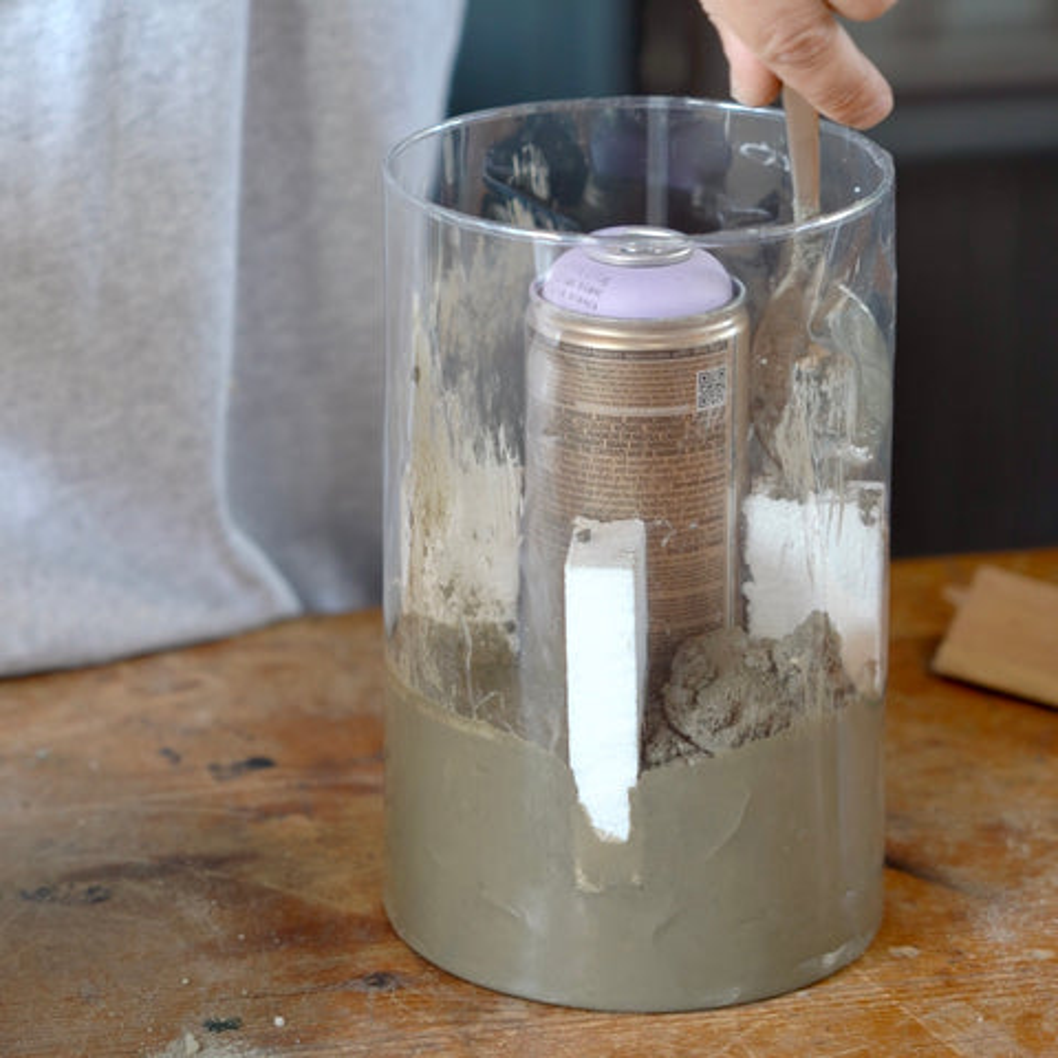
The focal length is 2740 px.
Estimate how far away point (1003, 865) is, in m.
0.924
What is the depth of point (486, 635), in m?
0.844
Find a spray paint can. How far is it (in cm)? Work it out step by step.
Pixel: (638, 422)
Endpoints: (629, 228), (646, 721)
Apparent size = √((646 - 629)² + (721 - 228)²) = 493 px
Physical size ≈ 14.5 cm
Distance from the camera = focal length · physical size / apparent size = 2740 · 14.5 / 493 = 80.6 cm
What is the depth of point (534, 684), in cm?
82.9
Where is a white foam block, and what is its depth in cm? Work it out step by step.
Pixel: (607, 666)
Endpoints: (607, 523), (607, 838)
Apparent size = 838 - 523 = 315 px
Physical size ≈ 9.3 cm
Distance from the camera = focal length · physical size / apparent size = 2740 · 9.3 / 315 = 80.9 cm
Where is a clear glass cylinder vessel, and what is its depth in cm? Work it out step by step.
Pixel: (638, 554)
Endpoints: (631, 98), (644, 1010)
Apparent size = √((644 - 631)² + (1010 - 98)²) = 912 px
Physical size ≈ 27.9 cm
Distance from the camera = focal length · physical size / apparent size = 2740 · 27.9 / 912 = 83.8 cm
